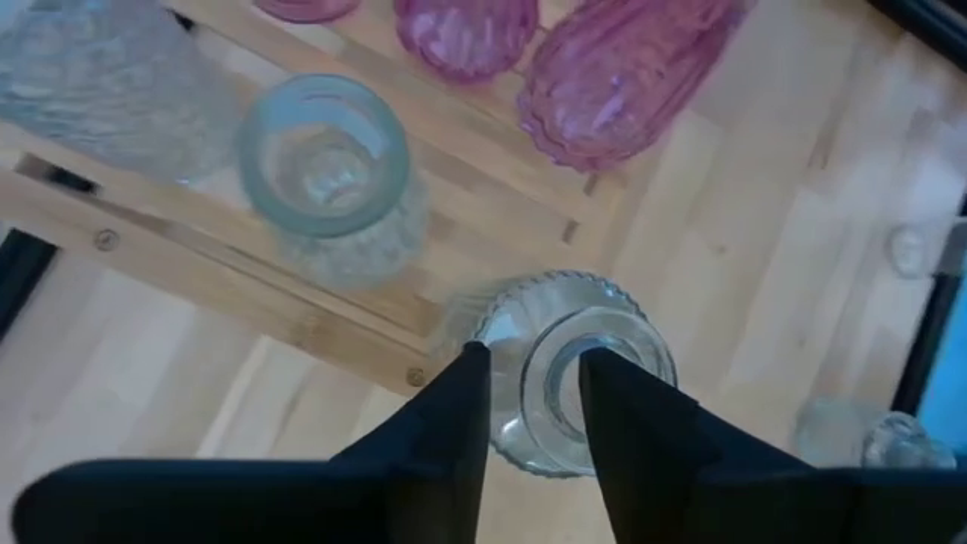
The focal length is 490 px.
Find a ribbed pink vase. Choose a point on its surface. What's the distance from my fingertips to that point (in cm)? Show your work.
Where the fingertips would meet: at (533, 362), depth ≈ 11.0 cm
Ribbed pink vase: at (469, 37), depth ≈ 18.7 cm
Forward = object depth − fingertip depth = 18.7 − 11.0 = 7.7 cm
Right of the fingertips ≈ -1.7 cm
Down from the fingertips ≈ -11.1 cm
Total distance = √(forward² + right² + down²) = √(7.7² + (-1.7)² + (-11.1)²) = 13.6 cm
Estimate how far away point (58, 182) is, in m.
0.196
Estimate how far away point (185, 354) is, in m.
0.352
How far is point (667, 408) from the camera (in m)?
0.073
